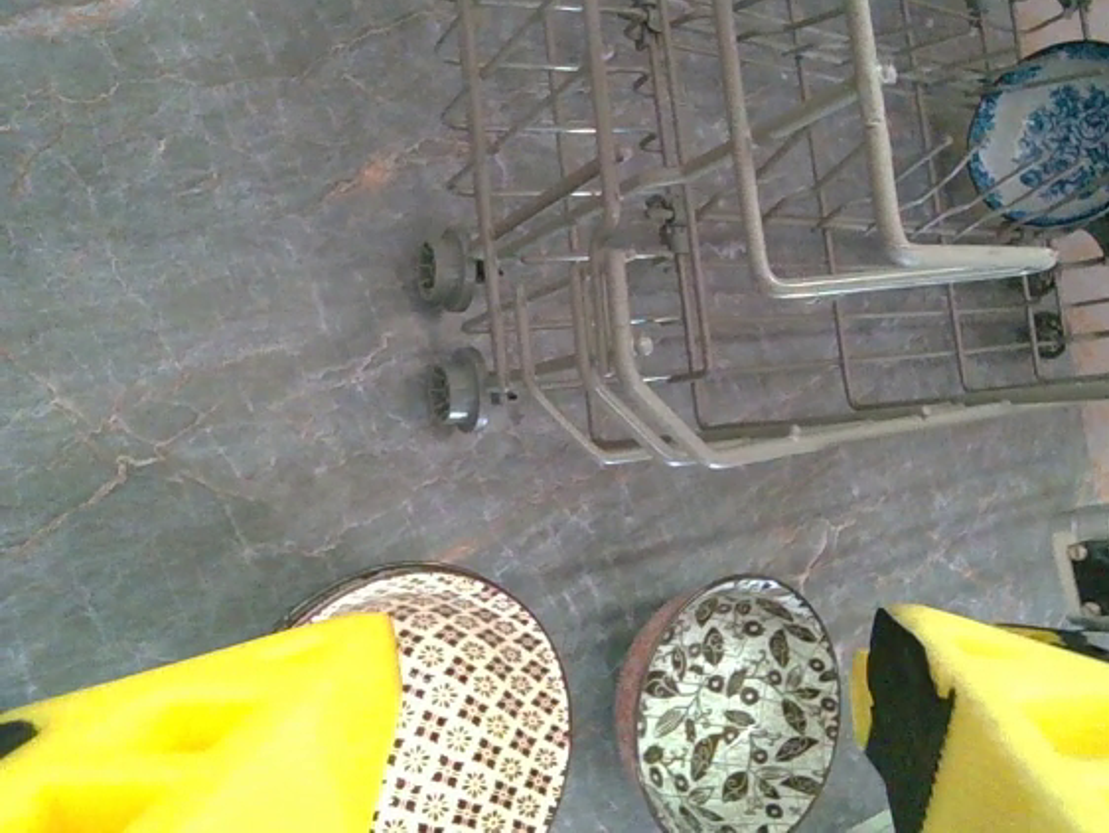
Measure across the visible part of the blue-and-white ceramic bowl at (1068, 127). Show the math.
True span: about 11.5 cm
Edge pixels: (1066, 44), (1066, 226)
Apparent span = 226 - 44 = 182 px
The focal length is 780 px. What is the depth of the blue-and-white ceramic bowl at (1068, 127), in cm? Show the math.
Depth = focal length * true span / apparent span = 780 * 11.5 / 182 = 49.3 cm
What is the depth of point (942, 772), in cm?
7.3
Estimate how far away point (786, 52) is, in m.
0.486
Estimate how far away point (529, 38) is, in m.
0.392
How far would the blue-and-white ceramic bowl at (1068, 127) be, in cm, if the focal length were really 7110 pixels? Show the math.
Depth = focal length * true span / apparent span = 7110 * 11.5 / 182 = 449.3 cm
